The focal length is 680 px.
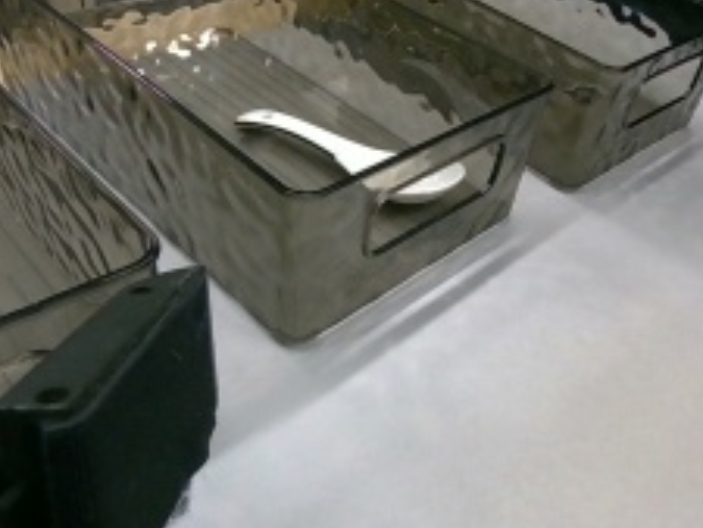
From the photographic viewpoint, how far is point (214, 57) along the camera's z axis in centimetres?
44.5

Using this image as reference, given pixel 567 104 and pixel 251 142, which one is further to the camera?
pixel 251 142

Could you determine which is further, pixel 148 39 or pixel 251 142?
pixel 148 39

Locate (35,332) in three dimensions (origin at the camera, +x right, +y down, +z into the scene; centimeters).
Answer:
(-7.9, 1.7, 17.9)

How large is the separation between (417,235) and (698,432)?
0.450 feet

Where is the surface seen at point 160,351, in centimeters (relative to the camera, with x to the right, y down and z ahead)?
(-2.1, 1.0, 7.9)

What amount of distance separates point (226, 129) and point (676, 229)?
253 mm

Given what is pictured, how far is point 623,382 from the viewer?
27.3cm

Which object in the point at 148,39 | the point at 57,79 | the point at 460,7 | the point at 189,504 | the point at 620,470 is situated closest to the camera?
the point at 189,504

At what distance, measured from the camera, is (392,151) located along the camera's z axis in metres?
0.377

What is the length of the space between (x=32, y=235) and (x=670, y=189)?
0.336 m

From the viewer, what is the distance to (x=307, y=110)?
1.324ft

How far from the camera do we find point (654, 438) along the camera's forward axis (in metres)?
0.253

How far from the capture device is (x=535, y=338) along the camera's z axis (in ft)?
0.940

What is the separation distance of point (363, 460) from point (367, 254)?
0.253 feet

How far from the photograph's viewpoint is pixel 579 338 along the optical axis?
0.289m

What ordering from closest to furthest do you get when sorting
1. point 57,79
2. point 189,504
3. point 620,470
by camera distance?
1. point 189,504
2. point 620,470
3. point 57,79

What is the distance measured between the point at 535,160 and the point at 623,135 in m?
0.051

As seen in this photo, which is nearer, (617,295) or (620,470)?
(620,470)

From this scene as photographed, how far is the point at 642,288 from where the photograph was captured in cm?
31.7

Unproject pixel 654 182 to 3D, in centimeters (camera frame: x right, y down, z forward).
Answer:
(18.1, -4.8, 38.9)

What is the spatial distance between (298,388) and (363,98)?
204 millimetres

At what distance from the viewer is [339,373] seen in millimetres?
265
